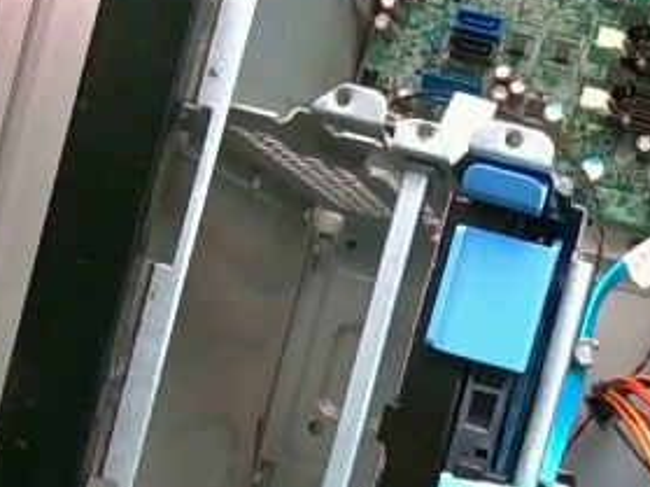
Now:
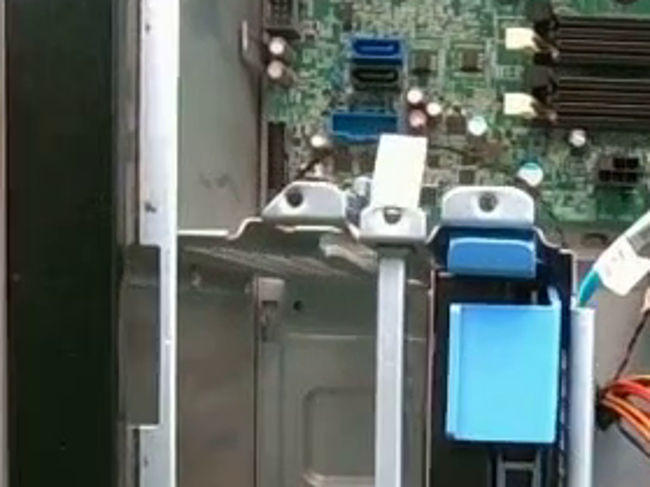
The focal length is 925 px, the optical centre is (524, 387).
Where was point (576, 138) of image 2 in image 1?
[643, 143]
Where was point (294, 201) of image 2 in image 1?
[342, 101]
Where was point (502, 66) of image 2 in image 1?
[590, 64]
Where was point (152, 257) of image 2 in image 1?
[204, 118]
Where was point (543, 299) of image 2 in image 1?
[548, 243]
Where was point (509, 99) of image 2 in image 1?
[587, 92]
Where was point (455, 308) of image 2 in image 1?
[461, 229]
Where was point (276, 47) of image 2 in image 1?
[387, 1]
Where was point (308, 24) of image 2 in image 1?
out of view
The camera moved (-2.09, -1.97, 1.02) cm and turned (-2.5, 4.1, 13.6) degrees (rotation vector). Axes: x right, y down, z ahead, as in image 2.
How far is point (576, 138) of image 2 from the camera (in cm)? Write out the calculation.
Same point in image 1: (643, 143)
Lens distortion: small
Corrected for the turn = (643, 143) rotated by (2.5, -4.1, -13.6) degrees = (512, 87)
Disparity in x = 512 - 576 = -64 px
Pixels from centre = 512 - 524 = -12 px
Depth = (focal length * move right - pixels from centre * move ahead) / disparity = (925 * (-2.09) - (-12) * 1.02) / (-64) = (-1933.25 - (-12.24)) / (-64) = -1921.01 / (-64) = 30.0 cm
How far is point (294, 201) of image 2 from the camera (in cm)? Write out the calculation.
Same point in image 1: (342, 101)
Lens distortion: small
Corrected for the turn = (342, 101) rotated by (2.5, -4.1, -13.6) degrees = (200, 111)
Disparity in x = 200 - 294 = -94 px
Pixels from centre = 200 - 524 = -324 px
Depth = (focal length * move right - pixels from centre * move ahead) / disparity = (925 * (-2.09) - (-324) * 1.02) / (-94) = (-1933.25 - (-330.48)) / (-94) = -1602.77 / (-94) = 17.1 cm
